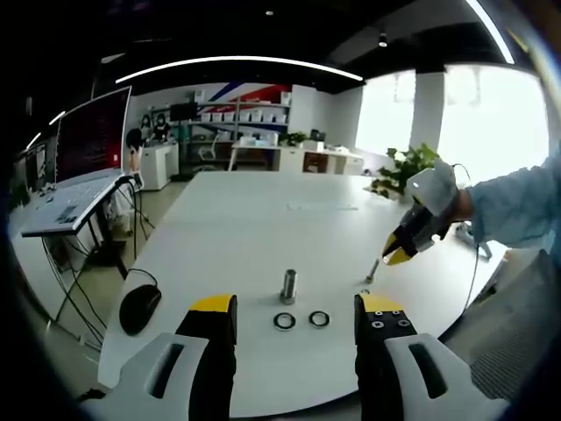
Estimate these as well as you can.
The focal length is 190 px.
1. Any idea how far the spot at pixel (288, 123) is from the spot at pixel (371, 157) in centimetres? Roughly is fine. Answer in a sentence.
The actual distance between the spot at pixel (288, 123) and the spot at pixel (371, 157) is close to 277 cm.
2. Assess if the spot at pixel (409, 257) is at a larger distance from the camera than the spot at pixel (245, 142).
no
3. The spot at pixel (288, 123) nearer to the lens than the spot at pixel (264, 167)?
no
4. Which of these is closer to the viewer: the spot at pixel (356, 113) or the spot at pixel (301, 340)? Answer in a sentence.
Between the spot at pixel (301, 340) and the spot at pixel (356, 113), the nearer to the camera turns out to be the spot at pixel (301, 340).
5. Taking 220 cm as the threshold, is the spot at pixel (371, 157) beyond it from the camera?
yes
